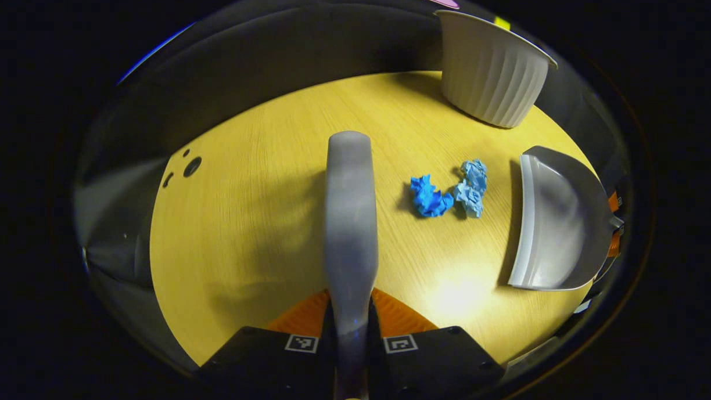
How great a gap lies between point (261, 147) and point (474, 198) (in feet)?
0.909

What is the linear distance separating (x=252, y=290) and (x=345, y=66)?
41.8cm

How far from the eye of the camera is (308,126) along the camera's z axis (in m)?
0.239

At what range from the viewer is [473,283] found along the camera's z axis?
0.470 ft

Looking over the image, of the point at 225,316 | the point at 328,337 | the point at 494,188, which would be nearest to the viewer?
the point at 328,337

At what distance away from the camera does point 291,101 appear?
0.908 ft

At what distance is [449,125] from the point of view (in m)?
0.235

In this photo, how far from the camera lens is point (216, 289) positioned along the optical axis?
144 millimetres

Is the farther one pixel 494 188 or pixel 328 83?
pixel 328 83

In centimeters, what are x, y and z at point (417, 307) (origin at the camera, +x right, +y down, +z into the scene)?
(5.9, 11.3, 13.8)

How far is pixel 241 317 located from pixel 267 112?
348mm

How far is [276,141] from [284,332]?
24.4 cm

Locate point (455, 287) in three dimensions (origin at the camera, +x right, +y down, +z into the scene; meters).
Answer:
(0.099, 0.096, 0.144)

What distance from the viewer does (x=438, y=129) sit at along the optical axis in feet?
0.754

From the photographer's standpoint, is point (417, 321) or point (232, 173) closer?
point (417, 321)

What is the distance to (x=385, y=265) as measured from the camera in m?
0.159

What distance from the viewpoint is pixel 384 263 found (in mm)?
160
